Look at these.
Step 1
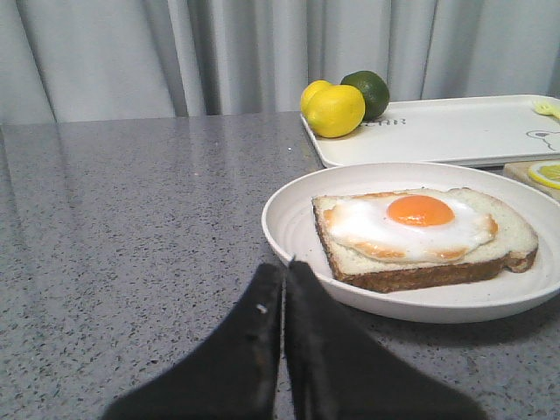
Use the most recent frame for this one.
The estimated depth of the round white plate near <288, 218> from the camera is thirty-two centimetres.
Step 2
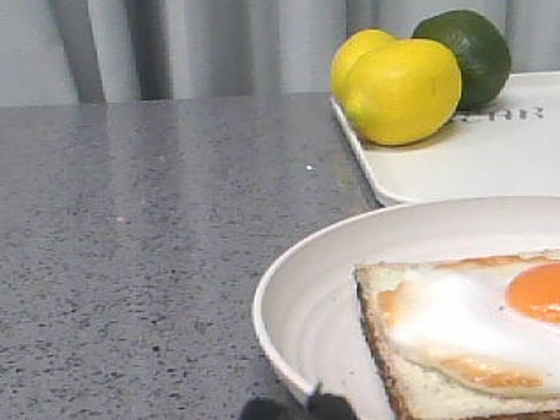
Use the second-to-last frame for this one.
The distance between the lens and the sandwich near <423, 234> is twenty-seven centimetres.
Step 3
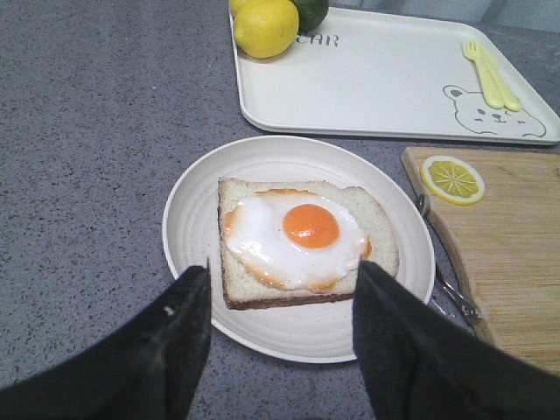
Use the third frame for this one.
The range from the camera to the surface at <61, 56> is forty-four centimetres.
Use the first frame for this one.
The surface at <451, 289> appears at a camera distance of twenty-five centimetres.
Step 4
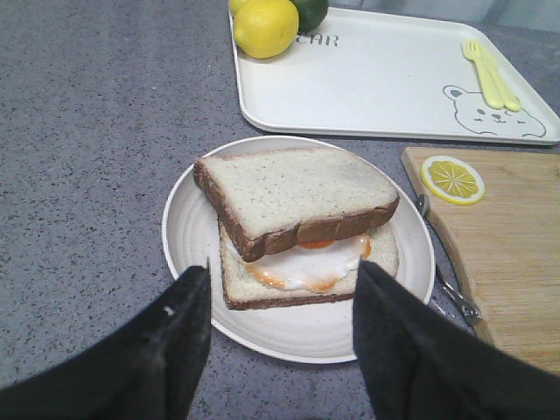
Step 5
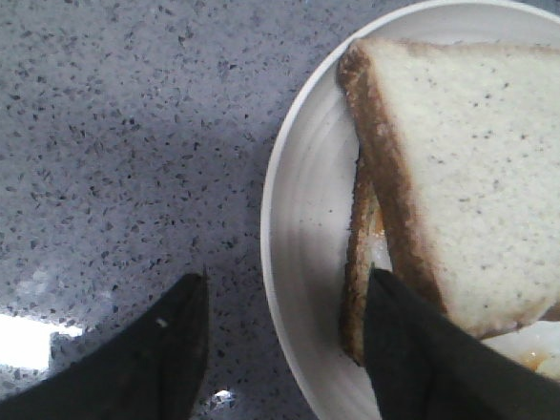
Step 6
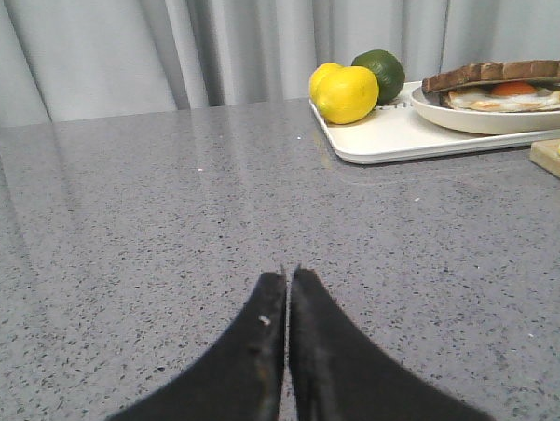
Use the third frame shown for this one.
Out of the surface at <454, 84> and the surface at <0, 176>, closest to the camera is the surface at <0, 176>.
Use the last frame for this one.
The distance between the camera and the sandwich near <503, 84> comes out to forty-eight centimetres.
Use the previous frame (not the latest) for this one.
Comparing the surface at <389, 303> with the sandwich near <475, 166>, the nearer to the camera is the surface at <389, 303>.
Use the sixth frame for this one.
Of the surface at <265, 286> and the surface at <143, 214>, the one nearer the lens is the surface at <265, 286>.
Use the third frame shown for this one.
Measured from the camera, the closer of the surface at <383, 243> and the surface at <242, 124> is the surface at <383, 243>.
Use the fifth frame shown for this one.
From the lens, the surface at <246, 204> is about nineteen centimetres away.
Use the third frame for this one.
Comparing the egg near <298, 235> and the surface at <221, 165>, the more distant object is the surface at <221, 165>.
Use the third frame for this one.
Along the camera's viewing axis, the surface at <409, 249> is thirty-four centimetres out.
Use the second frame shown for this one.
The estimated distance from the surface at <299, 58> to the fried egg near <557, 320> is forty-seven centimetres.
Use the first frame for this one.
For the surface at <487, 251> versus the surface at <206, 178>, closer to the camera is the surface at <487, 251>.
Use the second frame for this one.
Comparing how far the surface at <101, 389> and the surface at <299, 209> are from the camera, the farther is the surface at <299, 209>.
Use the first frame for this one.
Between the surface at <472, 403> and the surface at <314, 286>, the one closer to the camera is the surface at <472, 403>.
